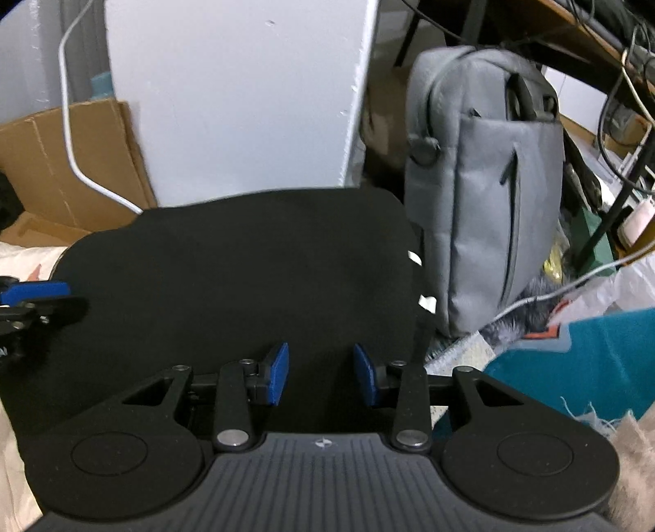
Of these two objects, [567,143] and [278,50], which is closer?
[278,50]

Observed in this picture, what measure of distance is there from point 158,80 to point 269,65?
10.1 centimetres

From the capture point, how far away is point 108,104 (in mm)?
184

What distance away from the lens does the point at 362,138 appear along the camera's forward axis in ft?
1.491

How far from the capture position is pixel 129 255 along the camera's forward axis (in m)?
0.171

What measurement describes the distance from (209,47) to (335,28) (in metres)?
0.093

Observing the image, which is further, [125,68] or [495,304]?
[495,304]

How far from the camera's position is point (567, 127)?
141.3 centimetres

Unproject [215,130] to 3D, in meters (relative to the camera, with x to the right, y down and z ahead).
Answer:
(-0.091, -0.123, 0.220)

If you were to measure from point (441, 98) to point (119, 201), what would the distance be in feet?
1.052

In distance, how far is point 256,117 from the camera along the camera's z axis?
208 mm

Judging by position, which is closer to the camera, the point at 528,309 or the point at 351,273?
the point at 351,273

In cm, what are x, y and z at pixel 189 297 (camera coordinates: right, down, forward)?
(-7.6, 1.0, 15.8)

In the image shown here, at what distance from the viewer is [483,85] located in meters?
0.177

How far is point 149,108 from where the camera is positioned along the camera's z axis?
20.6cm

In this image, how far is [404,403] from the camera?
6.9 centimetres

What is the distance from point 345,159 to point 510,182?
0.142 m

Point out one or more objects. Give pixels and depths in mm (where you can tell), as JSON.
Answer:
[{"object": "grey shoulder bag", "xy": [483, 184], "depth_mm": 207}, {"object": "white panel", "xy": [242, 98], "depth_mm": 196}, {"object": "black garment", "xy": [246, 262]}]
